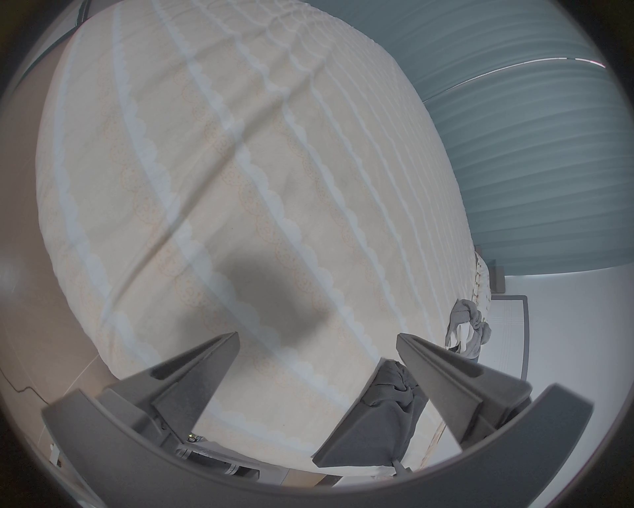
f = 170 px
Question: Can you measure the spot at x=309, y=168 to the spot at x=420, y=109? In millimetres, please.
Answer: Looks like 926 mm.

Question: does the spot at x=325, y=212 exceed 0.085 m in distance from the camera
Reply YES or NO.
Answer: YES

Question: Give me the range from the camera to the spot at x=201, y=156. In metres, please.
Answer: Close to 0.110 m.

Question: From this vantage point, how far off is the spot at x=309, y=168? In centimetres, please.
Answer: 17.3 cm from the camera.

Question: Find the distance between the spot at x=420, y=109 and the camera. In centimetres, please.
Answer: Estimated at 60.8 cm.

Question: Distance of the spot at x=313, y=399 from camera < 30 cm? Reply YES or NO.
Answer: YES

